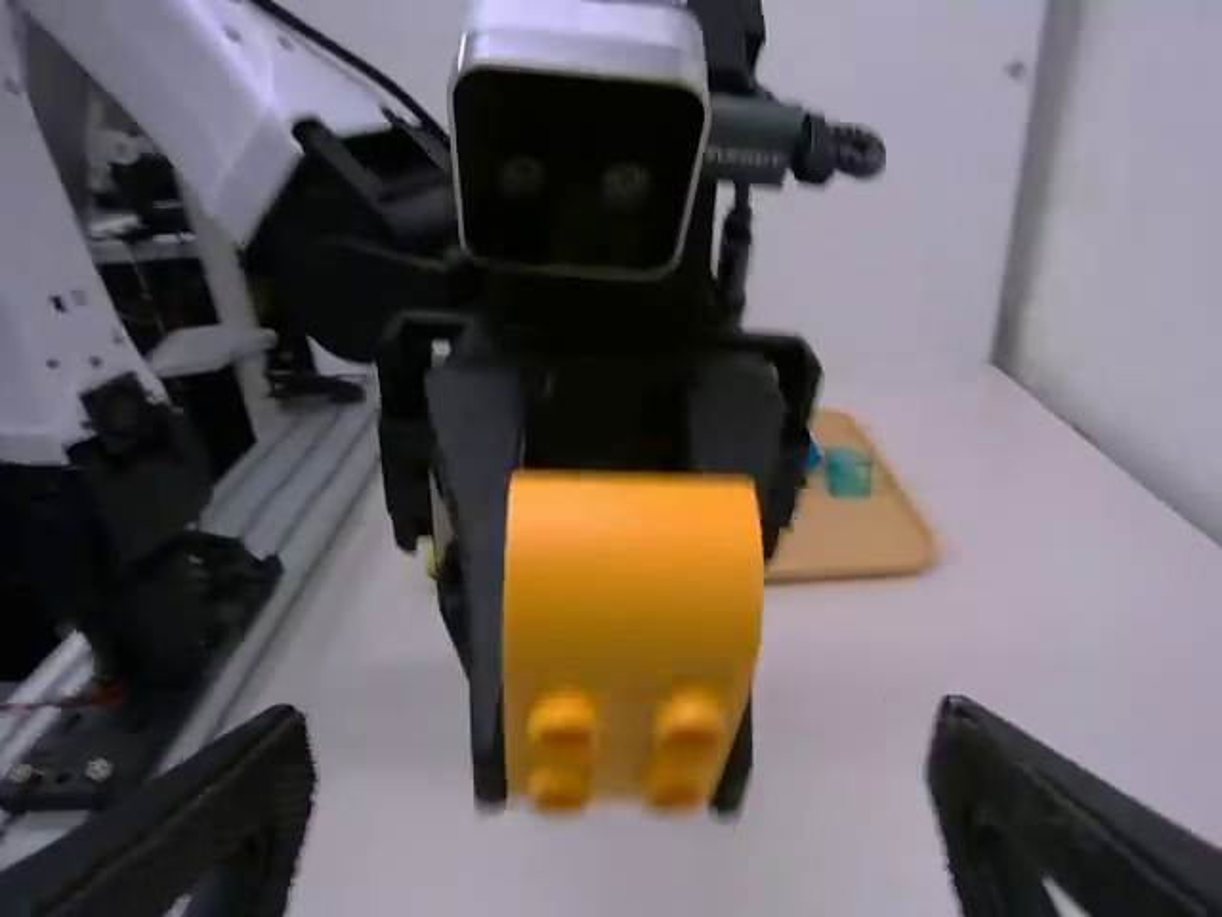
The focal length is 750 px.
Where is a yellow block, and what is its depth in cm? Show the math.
Pixel: (634, 572)
Opposite edges: (505, 641), (757, 645)
Span in the image = sqrt((757 - 505)**2 + (645 - 641)**2) = 252 px
Actual span ~ 3.2 cm
Distance from the camera = focal length * actual span / span in the image = 750 * 3.2 / 252 = 9.5 cm
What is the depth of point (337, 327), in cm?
25.0
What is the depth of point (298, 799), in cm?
9.2
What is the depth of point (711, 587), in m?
0.09
